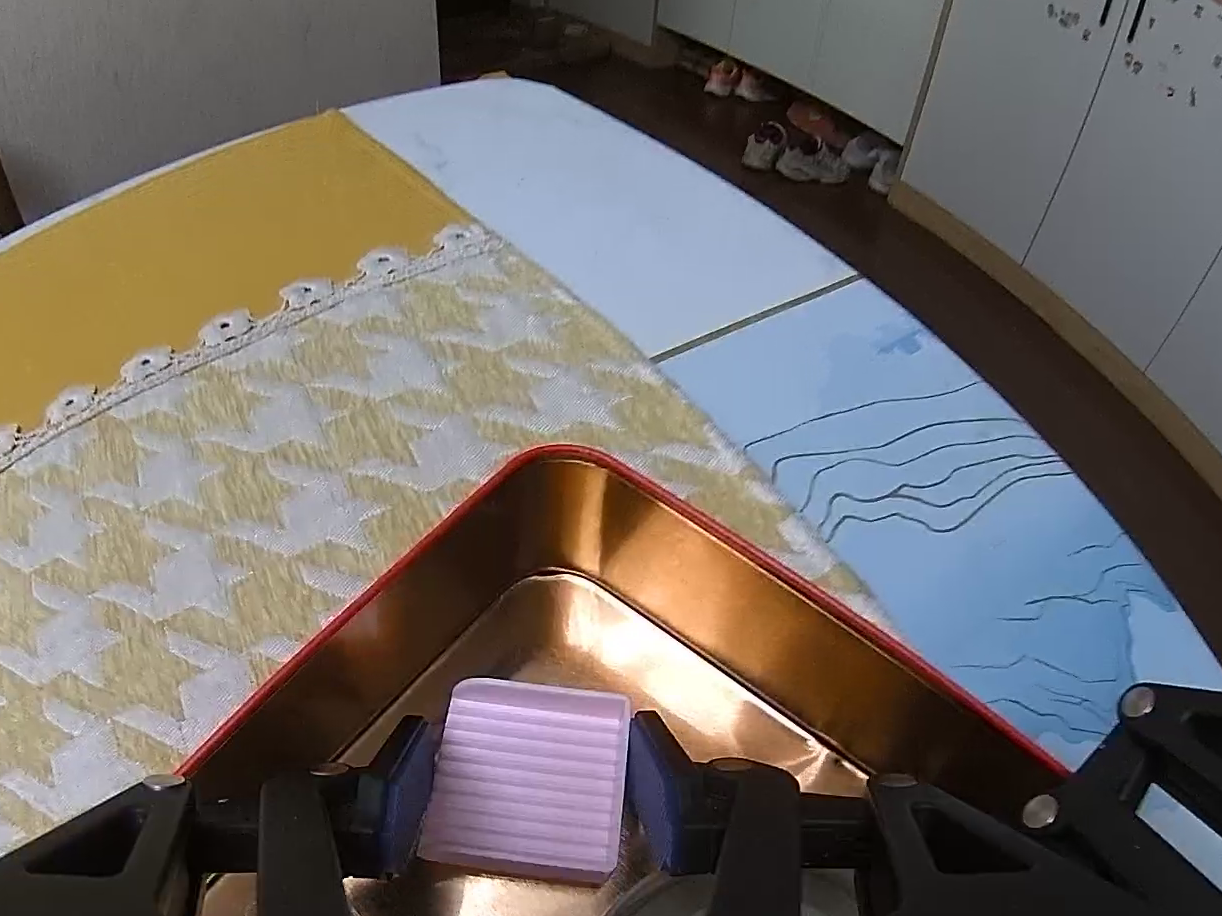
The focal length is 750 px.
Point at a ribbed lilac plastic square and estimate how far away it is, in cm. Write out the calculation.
Location: (528, 792)
Endpoints: (515, 873), (537, 685)
Size in pixels = sqrt((537 - 515)^2 + (873 - 685)^2) = 189 px
True size ≈ 3.9 cm
Distance from the camera = focal length * true size / size in pixels = 750 * 3.9 / 189 = 15.5 cm
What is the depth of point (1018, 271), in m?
1.447
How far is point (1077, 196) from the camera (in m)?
1.194
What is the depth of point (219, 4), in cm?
75.8
